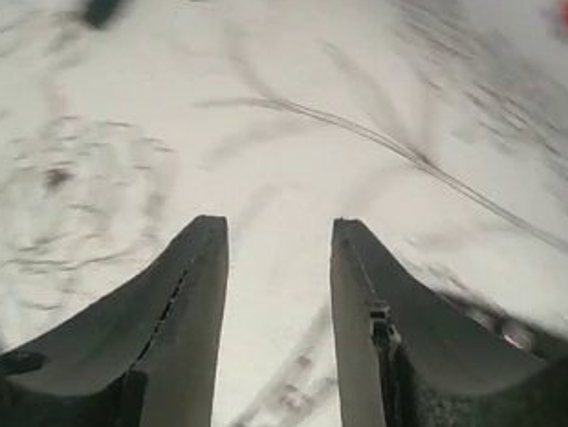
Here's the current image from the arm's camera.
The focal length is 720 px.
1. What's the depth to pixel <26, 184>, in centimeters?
Approximately 39.7 centimeters
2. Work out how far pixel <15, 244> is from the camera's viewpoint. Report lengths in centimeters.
Approximately 38.9 centimeters
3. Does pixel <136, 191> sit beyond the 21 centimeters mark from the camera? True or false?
True
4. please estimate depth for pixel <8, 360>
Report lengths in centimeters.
Approximately 7.7 centimeters
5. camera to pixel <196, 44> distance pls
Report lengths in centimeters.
Approximately 37.2 centimeters
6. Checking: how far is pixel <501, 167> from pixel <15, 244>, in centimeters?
Approximately 25.4 centimeters
